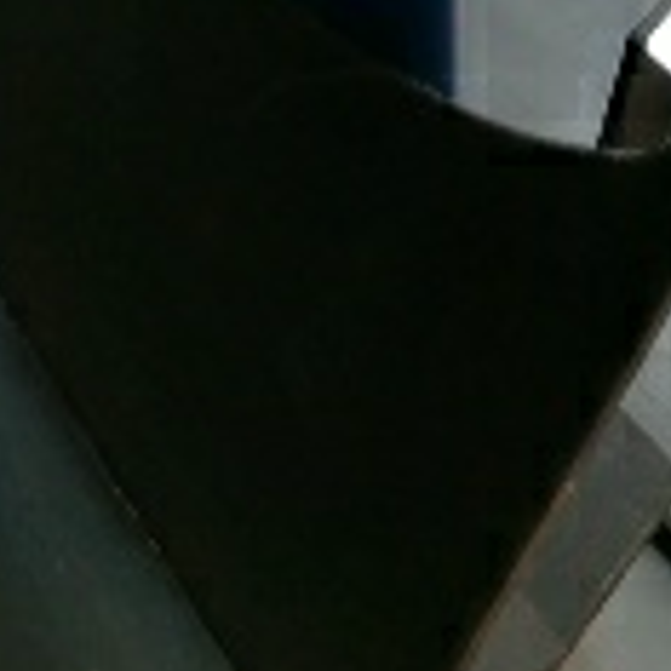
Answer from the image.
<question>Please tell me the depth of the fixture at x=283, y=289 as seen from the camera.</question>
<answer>4.7 inches</answer>
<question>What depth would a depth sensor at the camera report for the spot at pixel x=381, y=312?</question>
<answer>4.4 inches</answer>
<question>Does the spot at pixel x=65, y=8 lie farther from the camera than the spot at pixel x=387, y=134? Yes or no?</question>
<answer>yes</answer>
